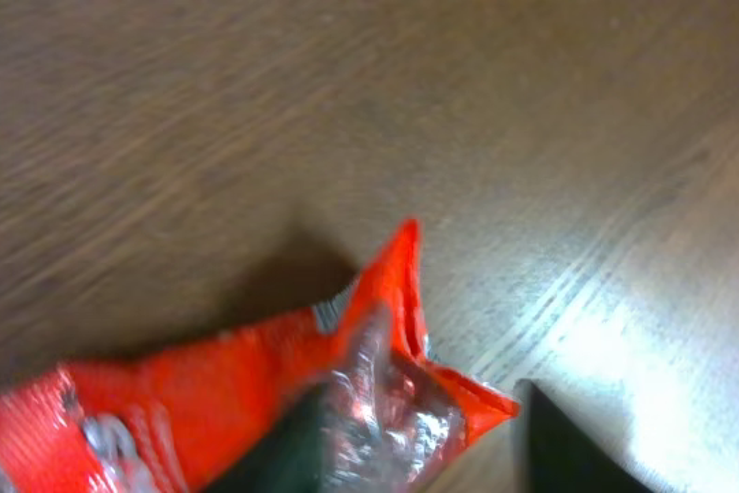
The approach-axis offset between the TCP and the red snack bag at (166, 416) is 0.027 metres.
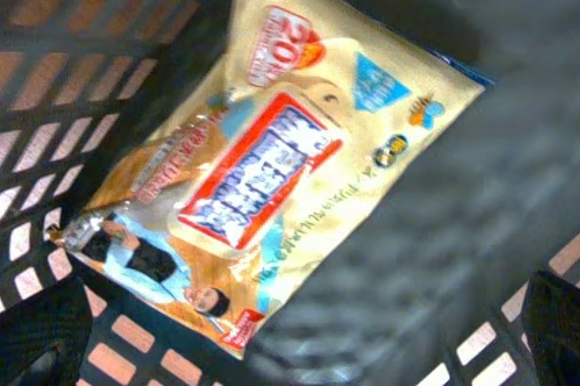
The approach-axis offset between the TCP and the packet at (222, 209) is 0.118 metres.
